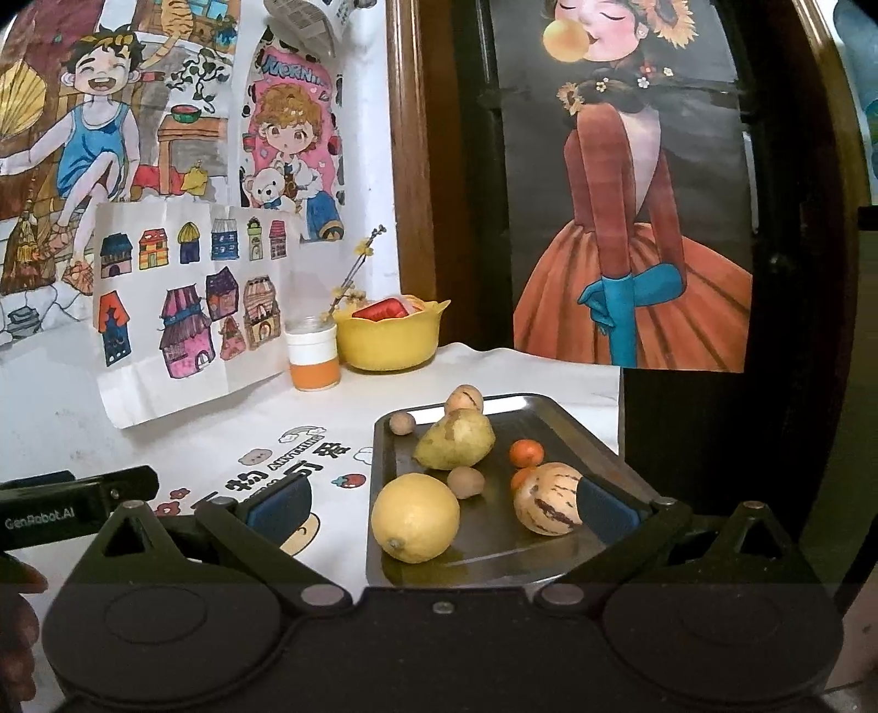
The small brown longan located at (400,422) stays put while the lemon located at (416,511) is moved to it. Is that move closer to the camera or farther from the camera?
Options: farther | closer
farther
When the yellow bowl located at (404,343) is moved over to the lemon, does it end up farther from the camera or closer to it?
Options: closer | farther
closer
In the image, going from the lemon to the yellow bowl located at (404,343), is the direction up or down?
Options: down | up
up
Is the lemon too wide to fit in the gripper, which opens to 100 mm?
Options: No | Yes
No
